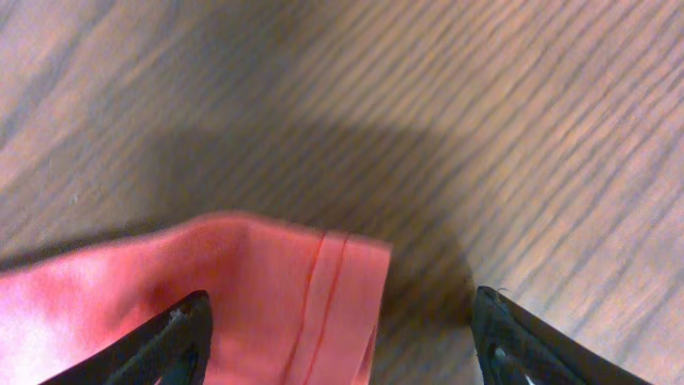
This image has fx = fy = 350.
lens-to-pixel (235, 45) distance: 10.8 cm.
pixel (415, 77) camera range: 10.4 cm.
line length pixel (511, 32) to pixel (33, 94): 15.0 cm.
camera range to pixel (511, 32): 10.4 cm.
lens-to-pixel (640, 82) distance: 10.1 cm.
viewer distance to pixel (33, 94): 10.9 cm.
